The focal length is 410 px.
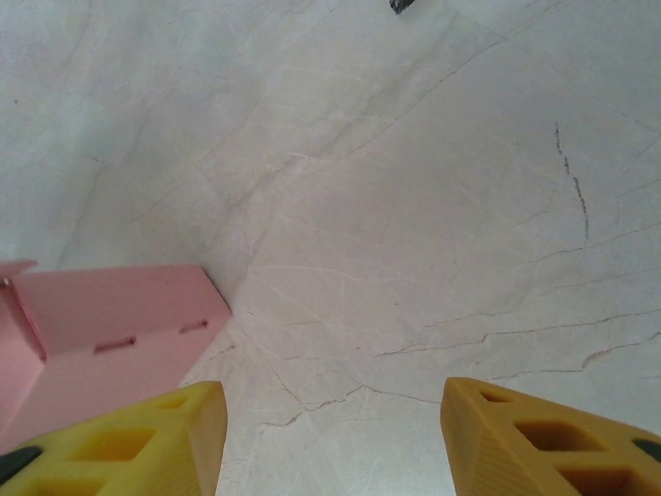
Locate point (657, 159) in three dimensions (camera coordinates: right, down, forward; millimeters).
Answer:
(114, -31, 138)

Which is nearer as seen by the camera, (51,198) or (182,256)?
(182,256)

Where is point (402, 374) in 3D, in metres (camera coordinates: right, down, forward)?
(0.034, 0.056, 0.181)

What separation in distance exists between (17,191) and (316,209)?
0.345 m

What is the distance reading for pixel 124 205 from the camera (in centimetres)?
29.6

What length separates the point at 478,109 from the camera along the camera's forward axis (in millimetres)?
170

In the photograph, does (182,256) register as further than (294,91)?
Yes

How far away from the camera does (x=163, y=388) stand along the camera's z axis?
0.764 feet

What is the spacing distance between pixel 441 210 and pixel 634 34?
0.297 feet

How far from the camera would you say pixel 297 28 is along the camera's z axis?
22.2 centimetres

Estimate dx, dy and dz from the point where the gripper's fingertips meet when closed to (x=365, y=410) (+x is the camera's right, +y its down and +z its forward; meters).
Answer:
(0.017, 0.040, 0.096)

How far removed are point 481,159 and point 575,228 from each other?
0.045m

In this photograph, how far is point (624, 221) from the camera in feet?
0.466

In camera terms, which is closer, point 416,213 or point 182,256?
point 416,213

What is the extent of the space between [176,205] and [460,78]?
18.7cm

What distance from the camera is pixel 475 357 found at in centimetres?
16.5

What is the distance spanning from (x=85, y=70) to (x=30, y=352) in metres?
0.284

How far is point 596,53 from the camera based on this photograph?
149 mm

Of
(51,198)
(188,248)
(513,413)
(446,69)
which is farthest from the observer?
(51,198)

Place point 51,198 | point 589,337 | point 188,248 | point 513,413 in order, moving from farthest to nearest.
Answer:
point 51,198, point 188,248, point 589,337, point 513,413

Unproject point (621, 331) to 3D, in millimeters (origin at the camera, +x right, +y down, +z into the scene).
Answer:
(103, 29, 141)

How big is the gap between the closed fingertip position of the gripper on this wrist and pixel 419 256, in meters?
0.101

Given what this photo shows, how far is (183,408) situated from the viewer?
77 mm

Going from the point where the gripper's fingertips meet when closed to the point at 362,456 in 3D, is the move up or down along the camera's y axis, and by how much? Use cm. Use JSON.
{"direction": "down", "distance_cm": 6.1}

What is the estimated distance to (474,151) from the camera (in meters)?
0.170

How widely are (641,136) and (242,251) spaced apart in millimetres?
188

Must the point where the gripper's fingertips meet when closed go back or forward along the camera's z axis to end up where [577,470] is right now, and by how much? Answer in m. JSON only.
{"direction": "back", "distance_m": 0.035}
